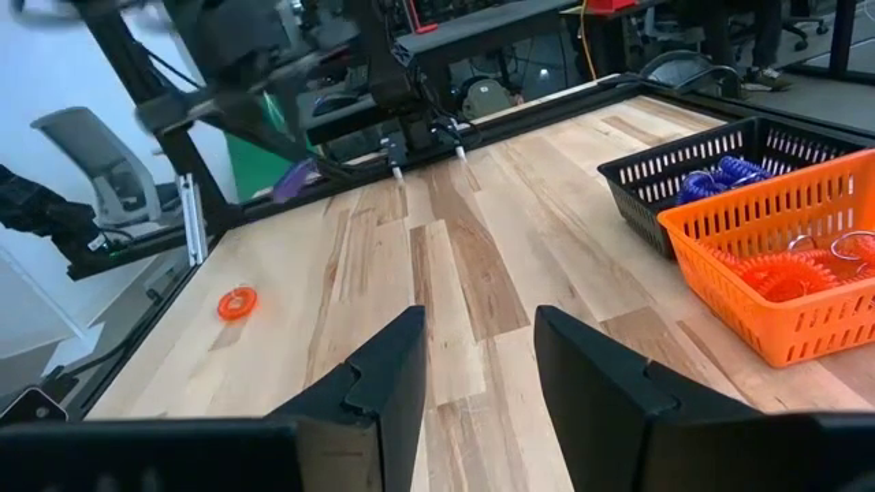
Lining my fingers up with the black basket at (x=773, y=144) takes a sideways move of 27.3 cm to the right.
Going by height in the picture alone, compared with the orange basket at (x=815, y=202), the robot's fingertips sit lower.
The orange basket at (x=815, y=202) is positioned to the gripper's right.
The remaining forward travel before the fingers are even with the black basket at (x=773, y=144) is 29.4 cm.
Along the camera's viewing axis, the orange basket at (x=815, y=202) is 30.4 cm out.
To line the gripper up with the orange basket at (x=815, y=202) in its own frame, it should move 24.4 cm to the right and 2.2 cm down.
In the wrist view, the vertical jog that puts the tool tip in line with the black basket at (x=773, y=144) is 0.6 cm up.
